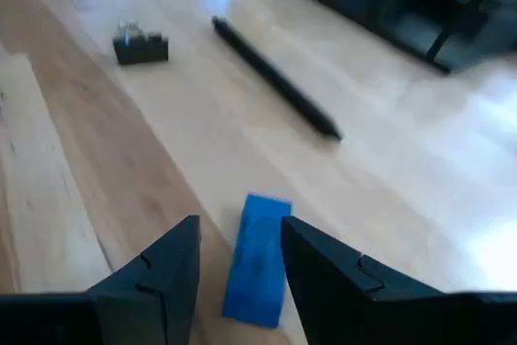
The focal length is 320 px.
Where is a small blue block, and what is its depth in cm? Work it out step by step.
Position in the image: (257, 256)
Endpoints: (249, 323), (274, 198)
Size in pixels = √((274 - 249)² + (323 - 198)²) = 127 px
True size ≈ 4.9 cm
Depth = focal length × true size / size in pixels = 320 × 4.9 / 127 = 12.3 cm
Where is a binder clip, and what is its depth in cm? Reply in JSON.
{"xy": [138, 45], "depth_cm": 19.7}
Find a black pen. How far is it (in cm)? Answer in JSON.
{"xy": [275, 78], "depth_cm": 19.6}
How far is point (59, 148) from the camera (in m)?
0.15
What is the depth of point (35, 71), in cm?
18.7
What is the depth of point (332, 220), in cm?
13.6
